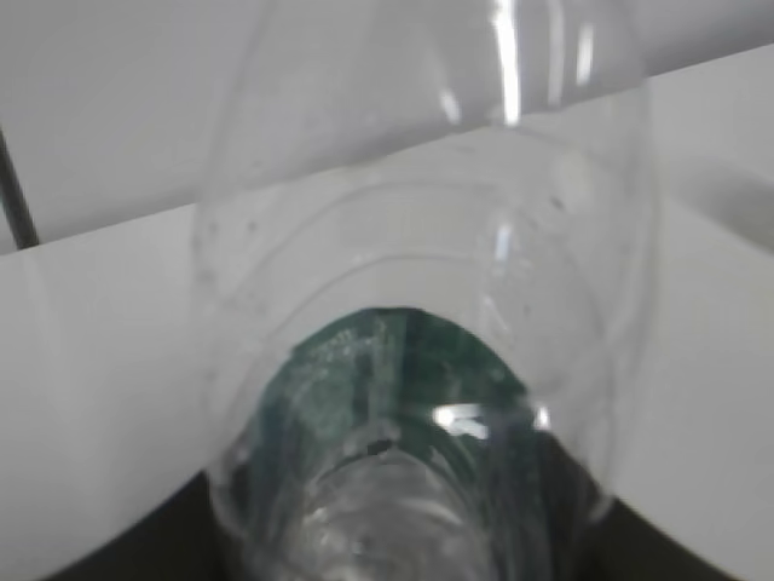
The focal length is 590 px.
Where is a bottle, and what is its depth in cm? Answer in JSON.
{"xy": [423, 239], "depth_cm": 28.3}
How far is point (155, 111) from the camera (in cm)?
25.4
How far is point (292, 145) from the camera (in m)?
0.305
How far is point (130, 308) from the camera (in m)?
0.228
